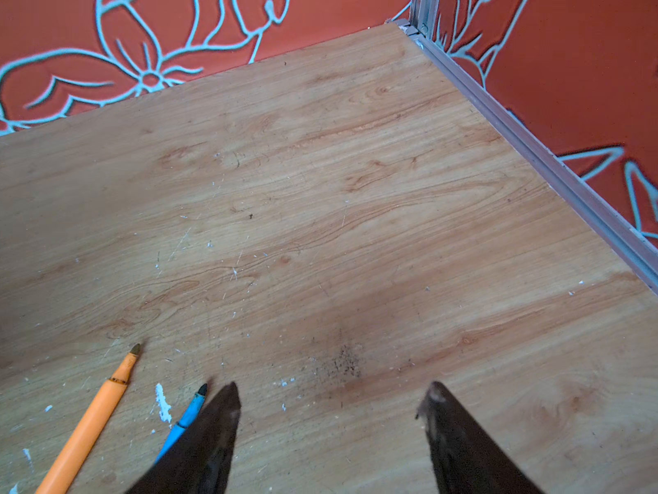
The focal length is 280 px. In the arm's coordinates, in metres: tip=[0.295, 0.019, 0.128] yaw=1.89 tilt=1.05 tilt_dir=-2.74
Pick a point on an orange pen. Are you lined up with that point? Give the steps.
Orange pen: at (68, 462)
Where the gripper would land, going straight down: (352, 414)
Error right in the picture ≈ -0.188 m
Error up in the picture ≈ -0.024 m
Picture right, in the arm's axes = (cos(yaw), sin(yaw)) = (cos(1.89), sin(1.89)) = (-0.314, 0.949)
Picture up, in the arm's axes = (-sin(yaw), cos(yaw)) = (-0.949, -0.314)
Move = error right × picture right + error up × picture up = -0.188 × (-0.314, 0.949) + (-0.024) × (-0.949, -0.314) = (0.082, -0.171) m
Goal = tip + move = (0.295, 0.019) + (0.082, -0.171) = (0.377, -0.152) m
Length of the move = √(0.082² + (-0.171)²) = 0.190 m
Lined up (within 0.02 m)? 0.190 ≥ 0.02, so no
